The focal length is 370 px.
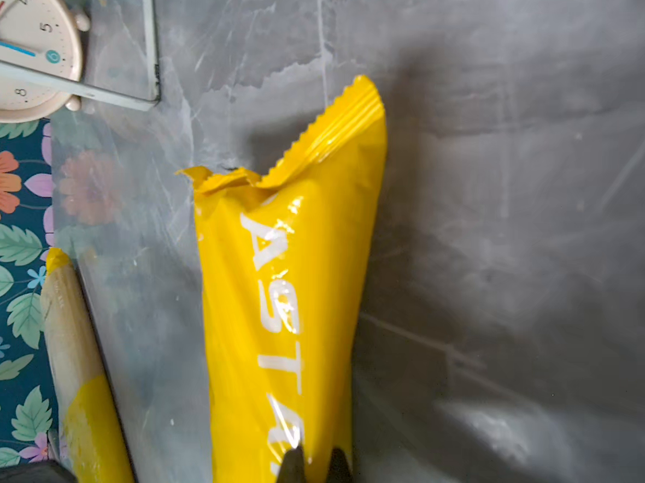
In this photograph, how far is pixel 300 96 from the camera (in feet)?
0.433

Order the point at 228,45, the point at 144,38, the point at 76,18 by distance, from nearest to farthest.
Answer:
1. the point at 228,45
2. the point at 144,38
3. the point at 76,18

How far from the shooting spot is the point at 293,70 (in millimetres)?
134

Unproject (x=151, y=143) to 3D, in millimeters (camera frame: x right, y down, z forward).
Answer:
(-106, -57, 226)

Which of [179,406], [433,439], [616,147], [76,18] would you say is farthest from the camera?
[76,18]

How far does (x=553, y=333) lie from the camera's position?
79 mm

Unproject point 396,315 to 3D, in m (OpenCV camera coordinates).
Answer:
(0.021, 0.020, 0.105)

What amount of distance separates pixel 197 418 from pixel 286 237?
0.147 metres

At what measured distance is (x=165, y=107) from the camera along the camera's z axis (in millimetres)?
211

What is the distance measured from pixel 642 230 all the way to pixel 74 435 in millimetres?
379

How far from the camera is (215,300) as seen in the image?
112 millimetres

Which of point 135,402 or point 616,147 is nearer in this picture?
point 616,147

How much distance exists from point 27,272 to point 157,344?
424 millimetres

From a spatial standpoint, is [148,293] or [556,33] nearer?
[556,33]

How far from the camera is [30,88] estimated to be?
0.319 metres

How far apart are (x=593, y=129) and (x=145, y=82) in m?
0.238

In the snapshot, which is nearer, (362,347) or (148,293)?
(362,347)

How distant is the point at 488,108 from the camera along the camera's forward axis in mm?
88

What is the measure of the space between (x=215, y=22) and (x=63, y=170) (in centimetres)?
34.3

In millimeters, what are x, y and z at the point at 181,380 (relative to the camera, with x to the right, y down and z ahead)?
(-80, 75, 203)

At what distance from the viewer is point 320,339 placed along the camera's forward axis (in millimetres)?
86

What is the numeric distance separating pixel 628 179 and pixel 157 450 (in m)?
0.269

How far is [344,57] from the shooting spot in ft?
0.386
